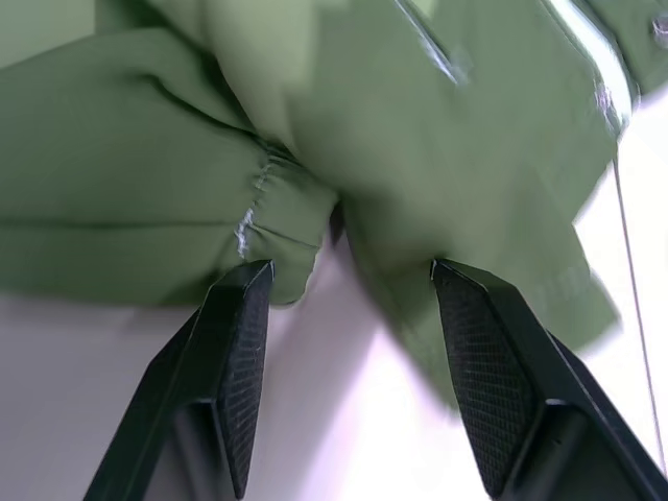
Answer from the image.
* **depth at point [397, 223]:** 10.7 cm.
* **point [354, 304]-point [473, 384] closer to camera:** Point [473, 384].
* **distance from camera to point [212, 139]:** 9.6 cm.
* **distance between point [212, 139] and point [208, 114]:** 0.6 cm.
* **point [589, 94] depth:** 18.6 cm.
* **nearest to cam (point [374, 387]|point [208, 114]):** Point [208, 114].
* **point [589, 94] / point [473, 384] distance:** 17.2 cm.
